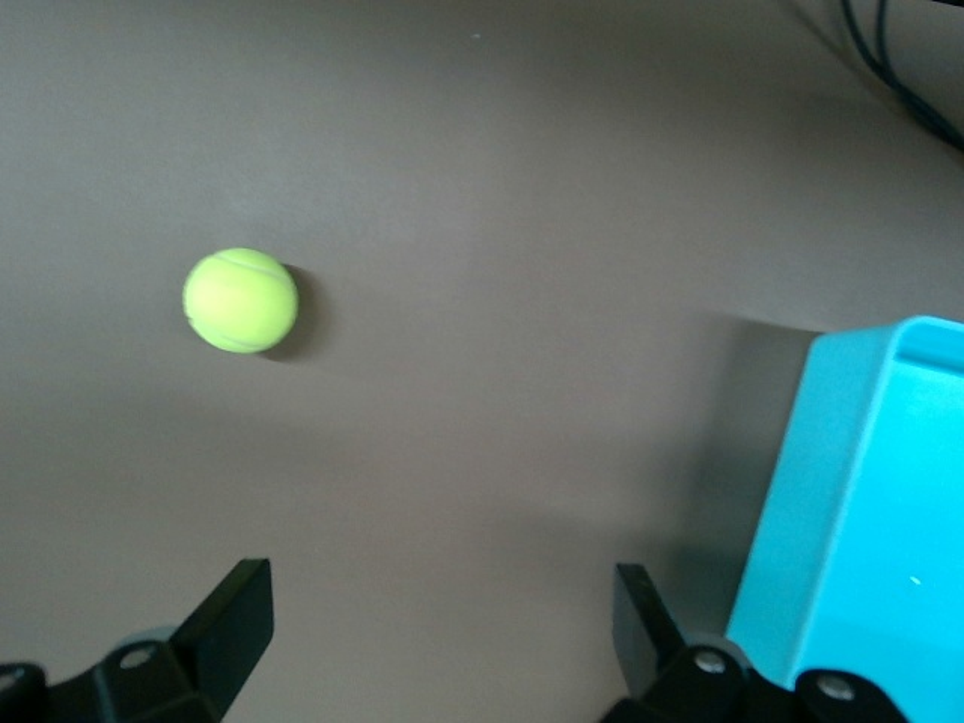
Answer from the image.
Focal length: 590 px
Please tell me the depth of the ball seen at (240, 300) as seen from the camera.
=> 35.3 cm.
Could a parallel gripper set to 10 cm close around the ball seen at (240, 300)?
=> Yes.
